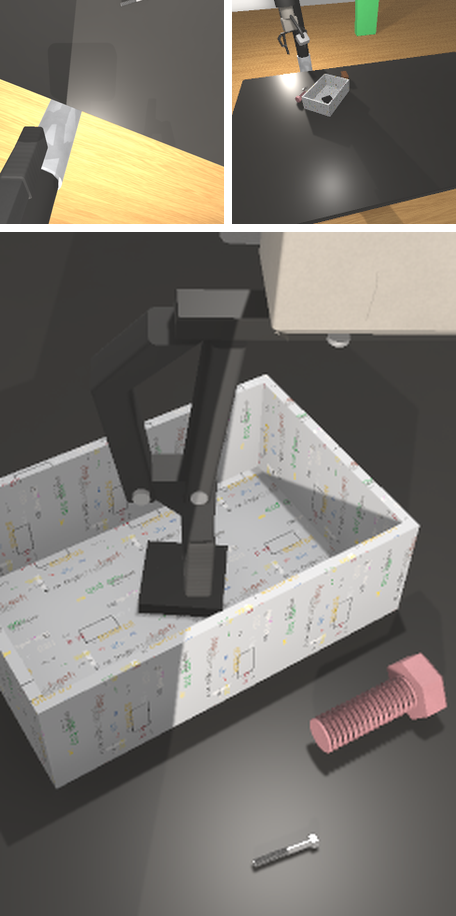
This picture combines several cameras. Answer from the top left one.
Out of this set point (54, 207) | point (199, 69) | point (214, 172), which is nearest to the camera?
point (199, 69)

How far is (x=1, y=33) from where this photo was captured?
30.1 cm

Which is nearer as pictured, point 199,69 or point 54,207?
point 199,69

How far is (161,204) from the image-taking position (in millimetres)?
1681

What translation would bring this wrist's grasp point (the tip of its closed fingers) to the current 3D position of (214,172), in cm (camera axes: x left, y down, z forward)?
(-60.9, 35.7, 132.8)

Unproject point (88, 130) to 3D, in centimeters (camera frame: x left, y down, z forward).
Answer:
(13.1, 10.3, 128.2)

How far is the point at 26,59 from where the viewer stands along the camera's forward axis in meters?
0.32

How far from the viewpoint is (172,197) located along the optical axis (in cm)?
161.4

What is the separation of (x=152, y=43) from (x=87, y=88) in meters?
0.11

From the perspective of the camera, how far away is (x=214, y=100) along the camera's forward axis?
342mm

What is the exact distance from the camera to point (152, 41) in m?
0.29

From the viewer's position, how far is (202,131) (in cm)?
38.0

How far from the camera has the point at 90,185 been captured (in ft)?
5.24

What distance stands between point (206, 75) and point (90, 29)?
0.538 ft

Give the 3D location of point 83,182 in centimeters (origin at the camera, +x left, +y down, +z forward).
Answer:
(18.9, 47.3, 157.9)

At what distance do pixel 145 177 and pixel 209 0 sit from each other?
1.36m

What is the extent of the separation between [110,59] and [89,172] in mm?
1290

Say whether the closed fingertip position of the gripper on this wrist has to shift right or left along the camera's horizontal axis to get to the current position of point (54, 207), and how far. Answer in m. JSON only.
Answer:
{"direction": "left", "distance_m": 0.451}

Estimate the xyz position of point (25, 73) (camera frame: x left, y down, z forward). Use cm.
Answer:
(12.3, -5.5, 33.6)

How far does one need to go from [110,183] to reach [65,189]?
0.33 meters

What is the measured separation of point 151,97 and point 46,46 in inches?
6.36

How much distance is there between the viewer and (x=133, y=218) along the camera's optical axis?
1.83m

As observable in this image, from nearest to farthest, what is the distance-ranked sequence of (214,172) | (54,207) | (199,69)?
(199,69)
(214,172)
(54,207)

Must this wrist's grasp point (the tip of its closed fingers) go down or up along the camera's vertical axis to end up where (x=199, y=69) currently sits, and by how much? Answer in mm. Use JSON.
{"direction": "up", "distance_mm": 68}
